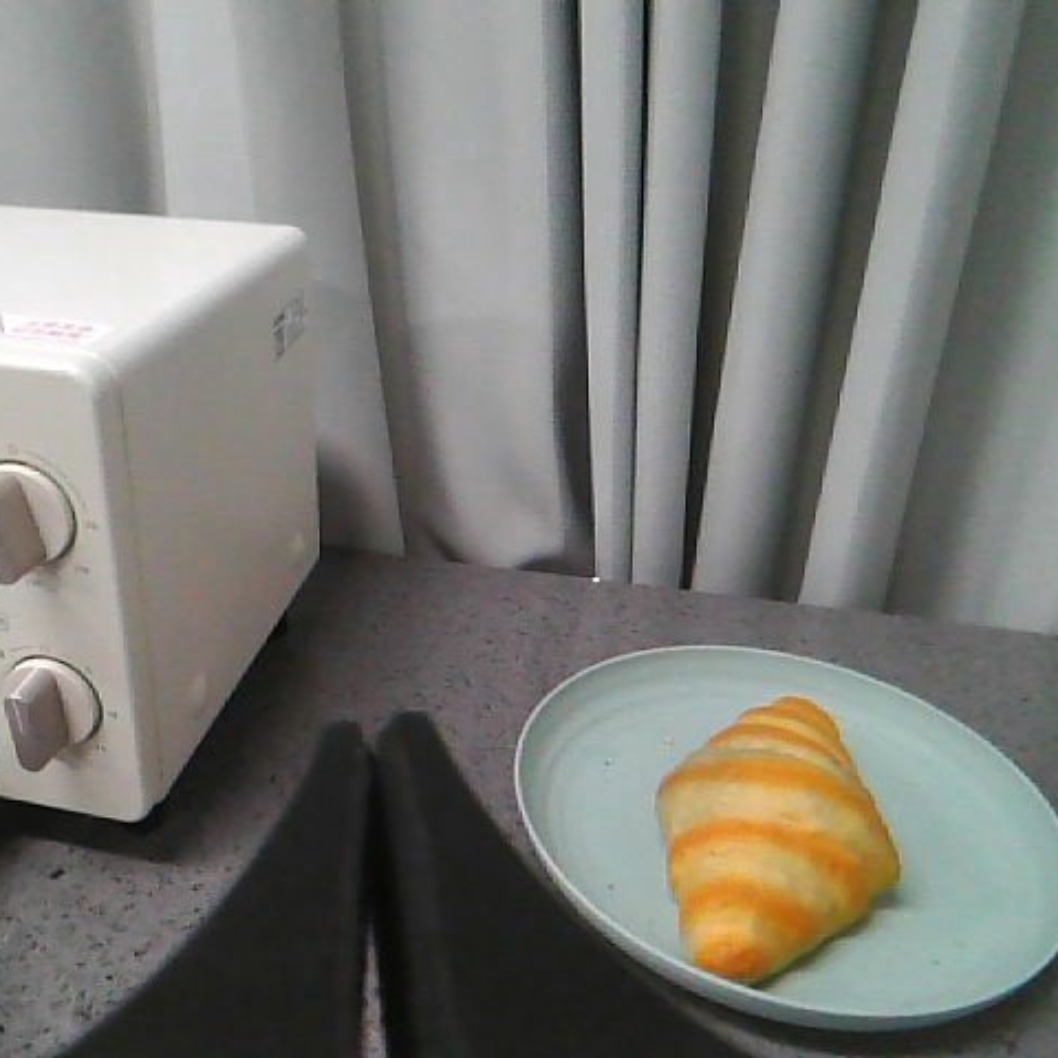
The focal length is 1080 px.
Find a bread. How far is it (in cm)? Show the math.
Pixel: (783, 854)
Edges: (711, 739), (815, 946)
Apparent size = sqrt((815 - 711)^2 + (946 - 739)^2) = 232 px
Real size ≈ 8.1 cm
Depth = focal length * real size / apparent size = 1080 * 8.1 / 232 = 37.7 cm
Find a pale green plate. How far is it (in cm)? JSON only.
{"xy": [979, 913], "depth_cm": 38.7}
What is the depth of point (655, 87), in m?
0.51
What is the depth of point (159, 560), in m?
0.38
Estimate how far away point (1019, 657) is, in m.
0.54
